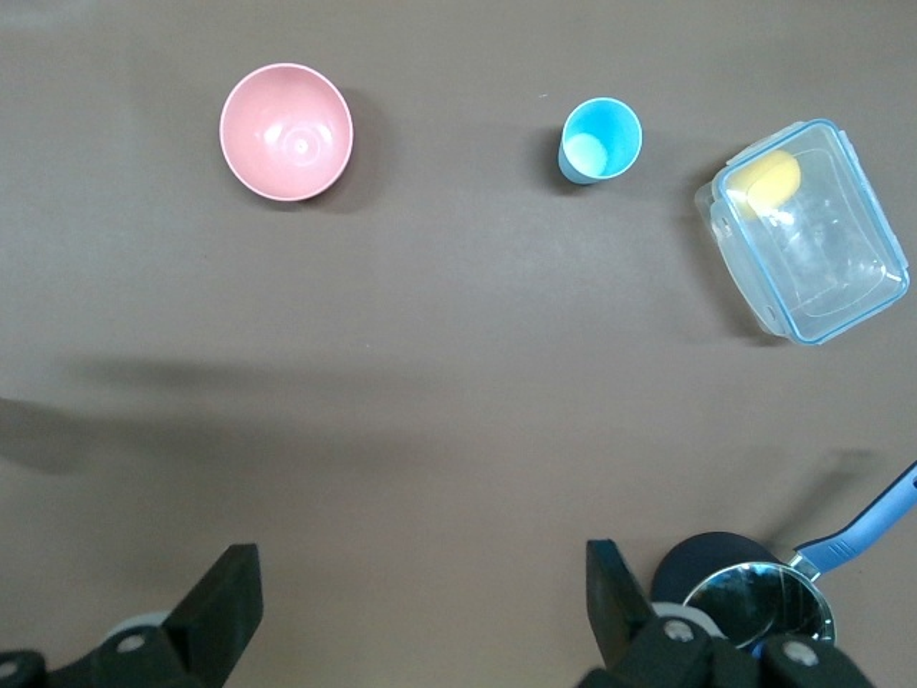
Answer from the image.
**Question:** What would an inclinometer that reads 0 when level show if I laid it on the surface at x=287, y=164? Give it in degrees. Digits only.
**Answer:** 10

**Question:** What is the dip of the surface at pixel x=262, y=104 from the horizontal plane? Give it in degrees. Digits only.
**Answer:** 39

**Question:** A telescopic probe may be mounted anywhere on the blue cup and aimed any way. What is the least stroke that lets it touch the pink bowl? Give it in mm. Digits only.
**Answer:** 210

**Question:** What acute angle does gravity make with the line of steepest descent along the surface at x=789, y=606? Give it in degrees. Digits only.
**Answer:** 71

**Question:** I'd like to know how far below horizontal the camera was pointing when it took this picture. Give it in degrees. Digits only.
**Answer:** 84

